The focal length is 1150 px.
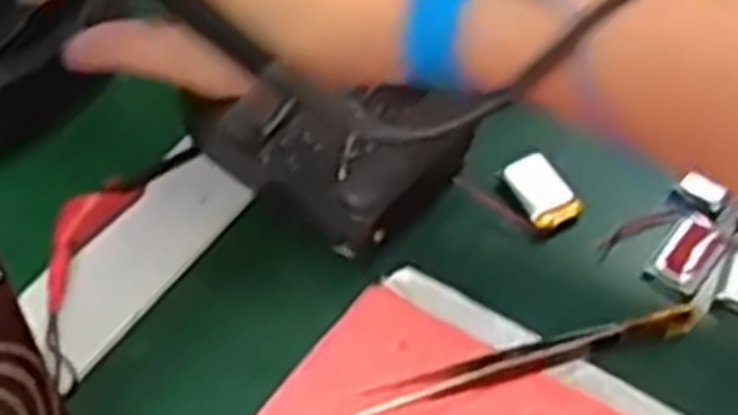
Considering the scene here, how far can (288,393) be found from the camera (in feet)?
1.226

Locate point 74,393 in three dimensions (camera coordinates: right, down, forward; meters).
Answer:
(-0.097, 0.061, 0.380)

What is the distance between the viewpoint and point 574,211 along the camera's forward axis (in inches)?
16.87

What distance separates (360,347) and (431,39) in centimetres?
10.7

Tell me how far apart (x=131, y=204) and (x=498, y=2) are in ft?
0.543

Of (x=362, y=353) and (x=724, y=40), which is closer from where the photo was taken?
(x=724, y=40)

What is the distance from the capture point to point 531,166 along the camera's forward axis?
0.434 m

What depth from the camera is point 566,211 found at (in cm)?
42.7

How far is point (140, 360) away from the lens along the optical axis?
1.302 feet

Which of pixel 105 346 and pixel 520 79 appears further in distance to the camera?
pixel 105 346

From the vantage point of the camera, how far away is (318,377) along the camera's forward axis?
0.378 m

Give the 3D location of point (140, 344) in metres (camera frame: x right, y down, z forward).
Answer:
(-0.079, 0.047, 0.399)

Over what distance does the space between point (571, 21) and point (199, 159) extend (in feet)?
0.549

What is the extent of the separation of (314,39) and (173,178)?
0.354 ft

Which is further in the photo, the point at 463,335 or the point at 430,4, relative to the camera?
the point at 463,335

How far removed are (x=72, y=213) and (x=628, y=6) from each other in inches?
8.19

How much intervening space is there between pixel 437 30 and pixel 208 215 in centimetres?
12.6

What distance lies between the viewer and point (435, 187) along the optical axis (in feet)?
1.428

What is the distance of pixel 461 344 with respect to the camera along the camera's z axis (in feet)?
1.263

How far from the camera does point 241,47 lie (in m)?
0.349

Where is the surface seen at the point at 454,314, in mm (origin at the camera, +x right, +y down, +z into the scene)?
(30, 37, 399)
